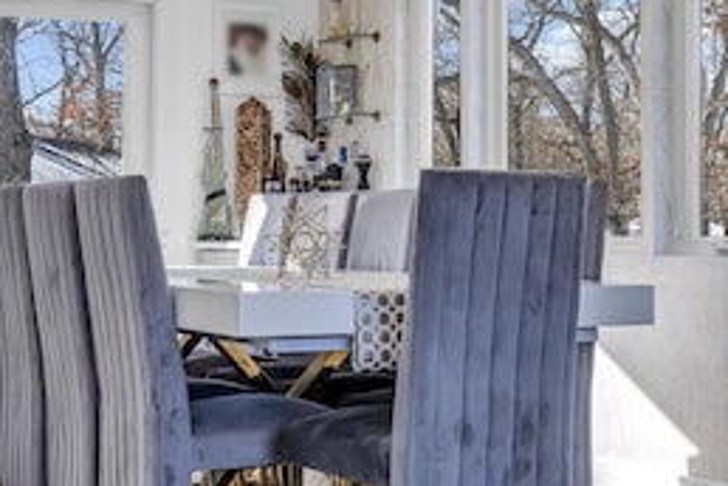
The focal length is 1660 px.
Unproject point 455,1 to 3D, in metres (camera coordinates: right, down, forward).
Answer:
(0.40, -1.04, 7.21)

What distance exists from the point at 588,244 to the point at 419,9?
2.94 metres

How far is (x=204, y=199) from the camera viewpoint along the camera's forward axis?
778 centimetres

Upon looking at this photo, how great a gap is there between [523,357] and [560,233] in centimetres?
29

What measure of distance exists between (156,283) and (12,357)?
4.04ft

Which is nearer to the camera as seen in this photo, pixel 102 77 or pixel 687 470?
pixel 687 470

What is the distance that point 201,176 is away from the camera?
779cm

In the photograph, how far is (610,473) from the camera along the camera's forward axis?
5.98 m

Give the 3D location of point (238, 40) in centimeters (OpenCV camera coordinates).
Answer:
(-60, -96, 788)

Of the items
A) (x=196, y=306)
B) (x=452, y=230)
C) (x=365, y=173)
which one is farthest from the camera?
(x=365, y=173)

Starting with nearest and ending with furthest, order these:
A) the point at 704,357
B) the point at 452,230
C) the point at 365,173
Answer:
the point at 452,230, the point at 704,357, the point at 365,173

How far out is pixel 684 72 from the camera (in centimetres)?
580

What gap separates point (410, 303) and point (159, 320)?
0.71 m

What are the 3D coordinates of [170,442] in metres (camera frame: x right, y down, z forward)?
(-0.46, 0.47, 3.92)

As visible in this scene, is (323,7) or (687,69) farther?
(323,7)

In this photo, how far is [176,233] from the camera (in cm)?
776

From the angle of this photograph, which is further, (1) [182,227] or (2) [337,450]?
(1) [182,227]

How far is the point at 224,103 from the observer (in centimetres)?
788

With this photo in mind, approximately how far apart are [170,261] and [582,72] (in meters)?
2.41

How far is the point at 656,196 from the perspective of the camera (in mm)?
5793

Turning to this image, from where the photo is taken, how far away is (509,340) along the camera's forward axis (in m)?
3.60

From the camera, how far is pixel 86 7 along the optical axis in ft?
25.3

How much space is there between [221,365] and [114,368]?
1.48 metres
